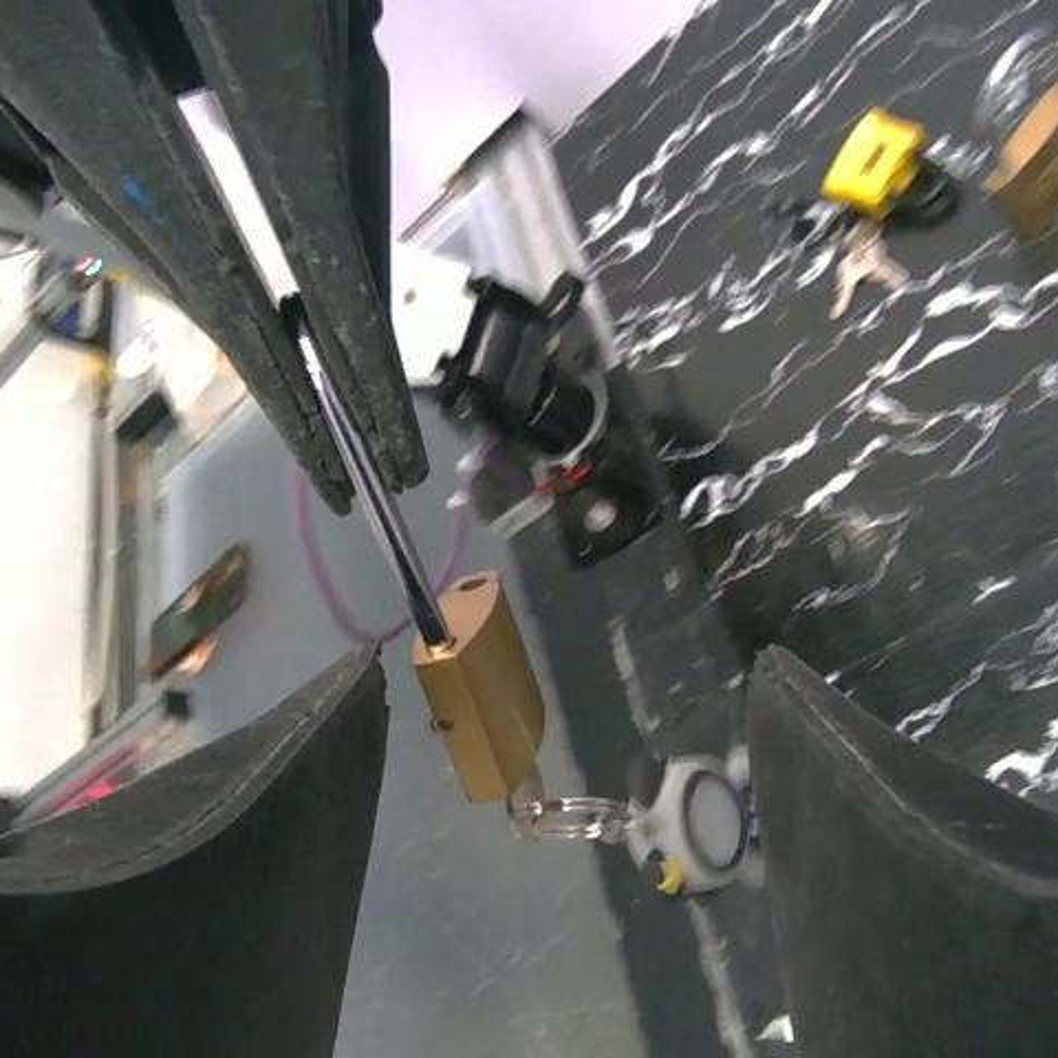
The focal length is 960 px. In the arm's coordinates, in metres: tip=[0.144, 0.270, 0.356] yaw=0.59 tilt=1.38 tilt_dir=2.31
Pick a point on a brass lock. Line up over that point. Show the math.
Brass lock: at (477, 677)
Going straight down, the gripper lands at: (528, 651)
Offset right in the image: about -0.003 m
Offset up in the image: about -0.005 m
Image right, in the arm's axes = (cos(yaw), sin(yaw)) = (cos(0.59), sin(0.59)) = (0.831, 0.556)
Image up, in the arm's axes = (-sin(yaw), cos(yaw)) = (-0.556, 0.831)
Move = offset right * image right + offset up * image up = -0.003 * (0.831, 0.556) + (-0.005) * (-0.556, 0.831) = (0.000, -0.006) m
Target = tip + move = (0.144, 0.270) + (0.000, -0.006) = (0.144, 0.264) m
Length of the move = sqrt(0.000^2 + (-0.006)^2) = 0.006 m
Already lined up (within 0.02 m)? 0.006 < 0.02, so yes
